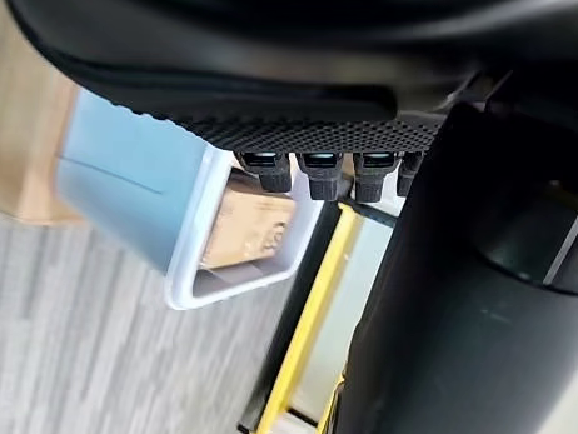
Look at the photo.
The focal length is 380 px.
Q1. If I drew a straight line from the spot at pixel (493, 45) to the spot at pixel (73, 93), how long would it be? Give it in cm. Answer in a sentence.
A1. I get 71.4 centimetres.

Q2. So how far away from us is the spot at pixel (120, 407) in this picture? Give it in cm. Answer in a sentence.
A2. Its depth is about 133.7 centimetres.

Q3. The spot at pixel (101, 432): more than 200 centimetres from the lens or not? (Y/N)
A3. N

